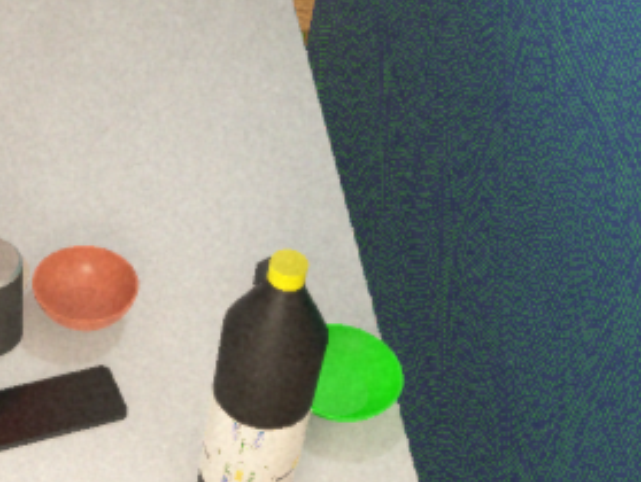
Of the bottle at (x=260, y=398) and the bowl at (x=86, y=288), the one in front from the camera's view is the bottle.
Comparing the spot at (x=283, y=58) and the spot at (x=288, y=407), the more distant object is the spot at (x=283, y=58).
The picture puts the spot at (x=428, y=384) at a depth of 1.98 m.
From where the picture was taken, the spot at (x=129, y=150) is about 1.53 m away.
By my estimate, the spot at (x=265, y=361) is 1.01 m from the camera.
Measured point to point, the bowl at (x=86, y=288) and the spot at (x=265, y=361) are 0.40 m apart.
